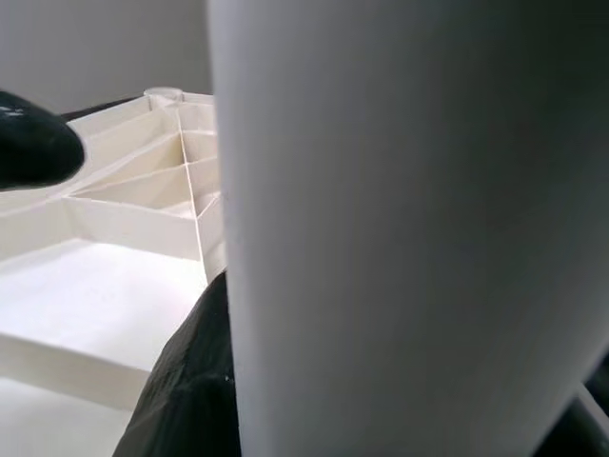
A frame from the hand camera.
What's the z-distance of pixel 505,371 from the camera?
=> Roughly 0.061 m
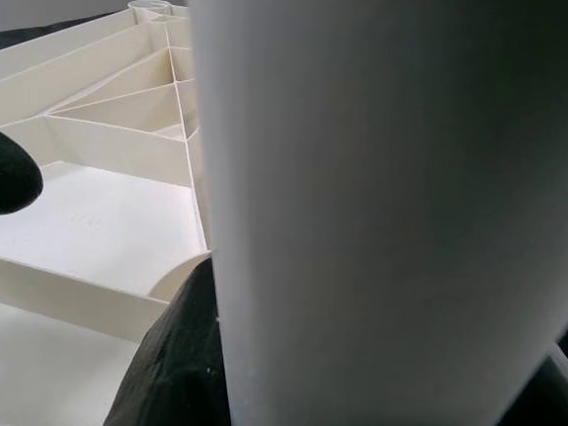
What's the z-distance of pixel 406,267 from the camera?
=> Roughly 0.051 m
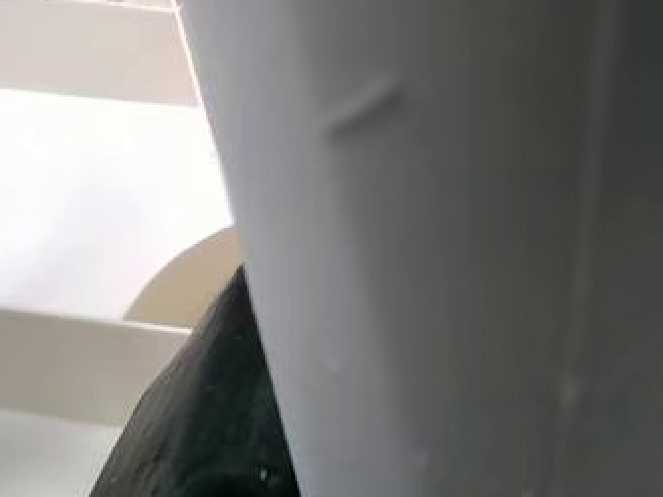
What's the z-distance of pixel 327,72 from the camera?
=> Roughly 0.053 m
